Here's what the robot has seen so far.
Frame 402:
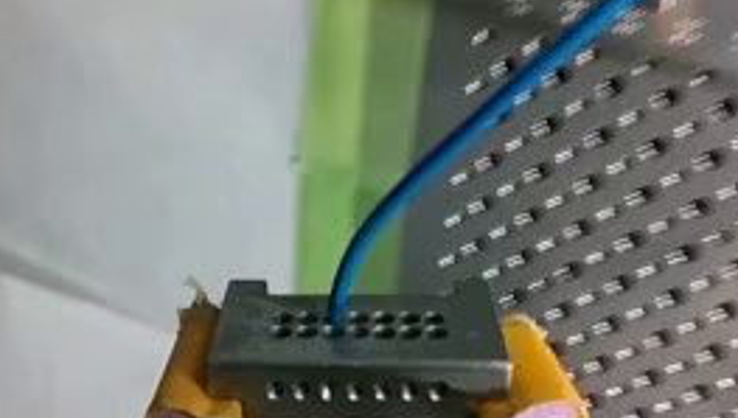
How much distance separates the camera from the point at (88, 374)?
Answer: 0.487 meters
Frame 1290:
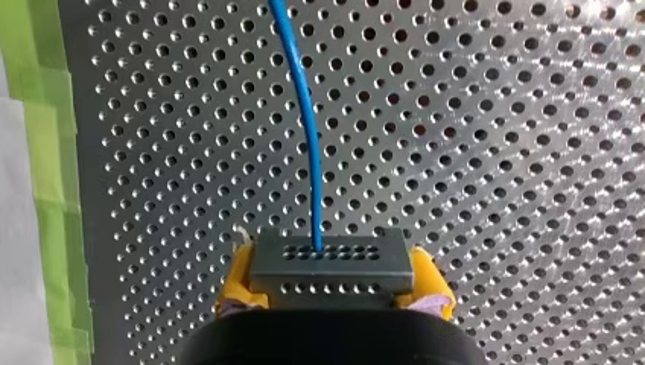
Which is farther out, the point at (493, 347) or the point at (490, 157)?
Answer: the point at (493, 347)
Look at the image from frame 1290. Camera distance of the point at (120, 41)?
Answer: 0.318 meters
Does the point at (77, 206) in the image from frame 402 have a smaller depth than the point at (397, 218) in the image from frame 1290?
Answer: no
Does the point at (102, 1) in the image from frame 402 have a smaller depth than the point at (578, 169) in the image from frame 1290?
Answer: no
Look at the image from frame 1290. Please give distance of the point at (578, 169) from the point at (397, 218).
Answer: 0.125 meters
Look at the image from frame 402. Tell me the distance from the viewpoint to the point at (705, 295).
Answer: 0.337 meters
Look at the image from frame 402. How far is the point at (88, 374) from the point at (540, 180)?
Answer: 0.293 meters
